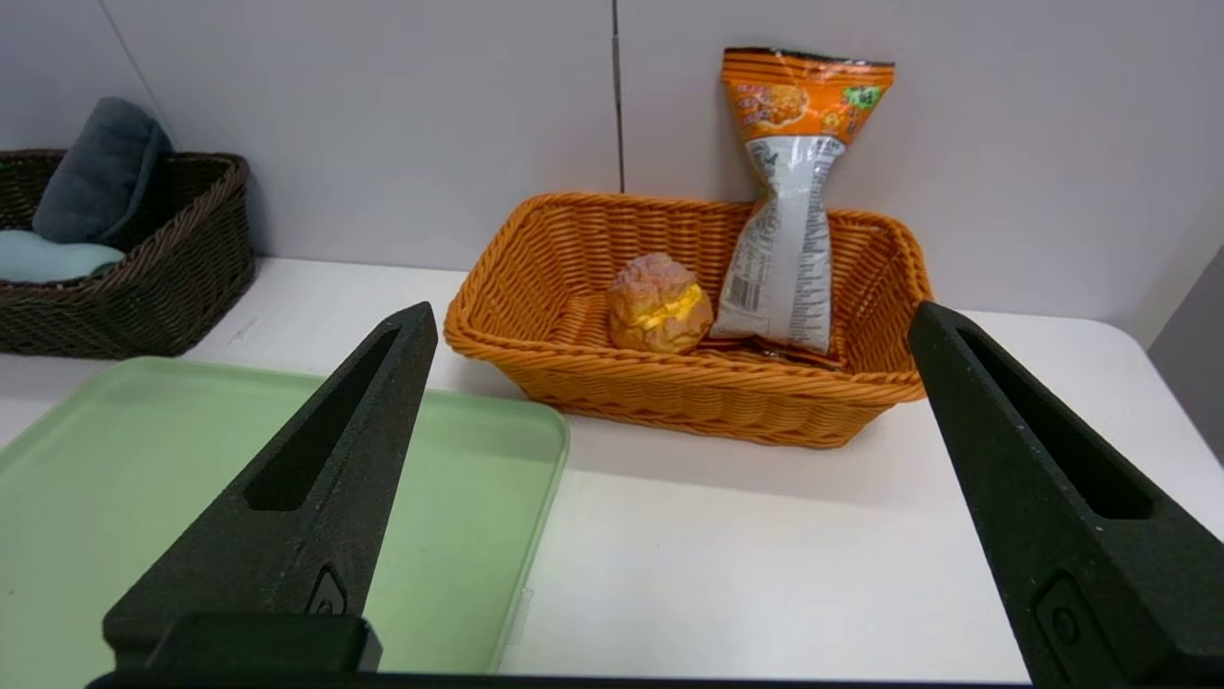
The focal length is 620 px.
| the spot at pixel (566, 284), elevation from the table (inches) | 1.0 |
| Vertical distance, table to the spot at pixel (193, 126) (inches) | 5.3 |
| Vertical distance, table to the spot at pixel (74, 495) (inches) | 0.0 |
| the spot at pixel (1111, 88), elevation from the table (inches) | 7.1 |
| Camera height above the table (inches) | 12.6 |
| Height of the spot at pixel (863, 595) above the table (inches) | 0.0 |
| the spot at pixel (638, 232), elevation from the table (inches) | 2.7 |
